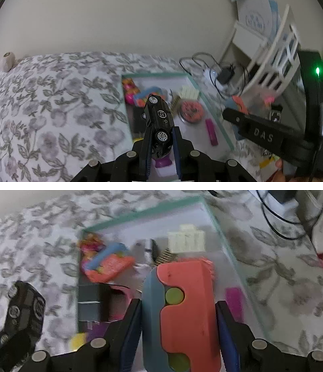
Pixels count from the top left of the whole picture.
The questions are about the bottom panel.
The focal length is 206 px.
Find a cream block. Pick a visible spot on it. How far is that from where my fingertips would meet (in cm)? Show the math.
Where the fingertips would meet: at (178, 307), depth: about 12.9 cm
Cream block: at (186, 241), depth: about 28.8 cm
Ahead = object depth - fingertip depth = 28.8 - 12.9 = 15.9 cm
Right of the fingertips: about 1.3 cm
Down from the fingertips: about -5.0 cm
Straight-line distance = sqrt(ahead^2 + right^2 + down^2) = sqrt(15.9^2 + 1.3^2 + (-5.0)^2) = 16.7 cm
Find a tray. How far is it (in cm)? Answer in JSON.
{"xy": [226, 249], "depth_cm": 30.2}
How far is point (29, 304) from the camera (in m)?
0.13
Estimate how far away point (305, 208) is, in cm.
37.6
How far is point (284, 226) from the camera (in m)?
0.34
